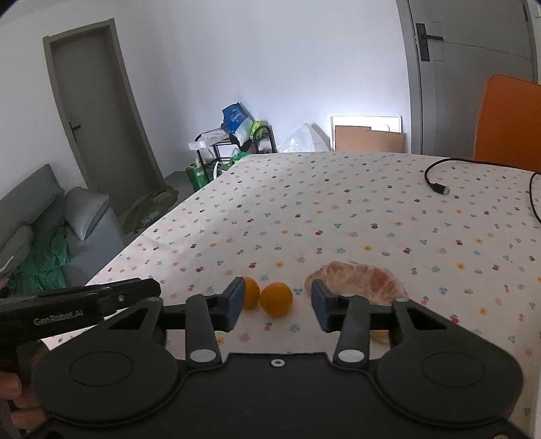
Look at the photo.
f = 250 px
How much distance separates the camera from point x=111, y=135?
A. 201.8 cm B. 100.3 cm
A. 201.8 cm
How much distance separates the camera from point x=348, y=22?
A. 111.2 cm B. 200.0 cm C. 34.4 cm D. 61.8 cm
A. 111.2 cm
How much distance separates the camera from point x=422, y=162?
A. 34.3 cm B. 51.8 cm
A. 34.3 cm
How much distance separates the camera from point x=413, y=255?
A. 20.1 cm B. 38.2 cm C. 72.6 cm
A. 20.1 cm
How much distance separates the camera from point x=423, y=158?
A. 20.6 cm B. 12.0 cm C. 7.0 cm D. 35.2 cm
D. 35.2 cm
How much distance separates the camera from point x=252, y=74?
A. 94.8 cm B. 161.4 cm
B. 161.4 cm
